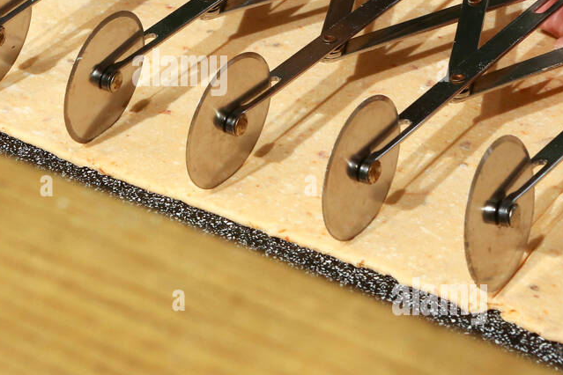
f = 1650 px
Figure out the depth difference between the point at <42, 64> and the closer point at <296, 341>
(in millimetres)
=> 289 millimetres.
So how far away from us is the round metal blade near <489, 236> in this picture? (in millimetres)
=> 562 millimetres.
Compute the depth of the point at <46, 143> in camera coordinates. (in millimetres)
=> 638 millimetres.
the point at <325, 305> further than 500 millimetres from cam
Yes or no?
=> No.
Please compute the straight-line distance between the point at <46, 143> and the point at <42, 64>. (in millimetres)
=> 51 millimetres.
